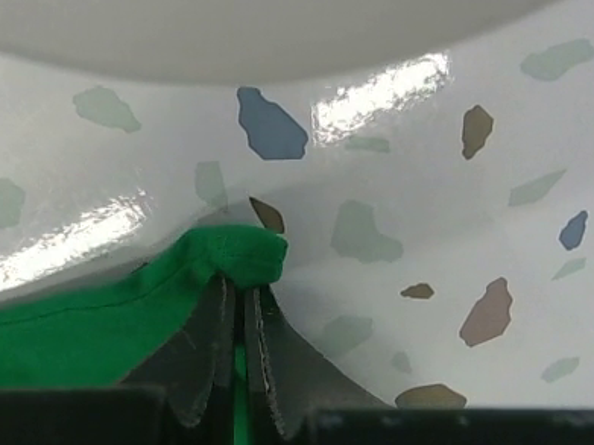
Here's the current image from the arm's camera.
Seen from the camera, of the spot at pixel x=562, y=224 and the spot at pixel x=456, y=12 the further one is the spot at pixel x=562, y=224.
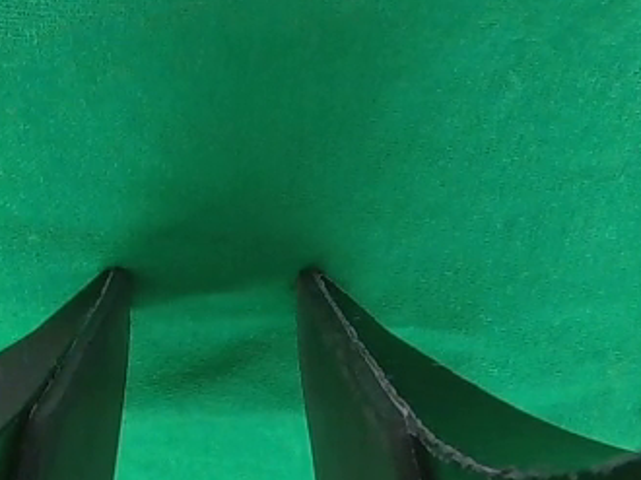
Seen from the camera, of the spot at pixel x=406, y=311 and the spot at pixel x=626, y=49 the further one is the spot at pixel x=406, y=311.
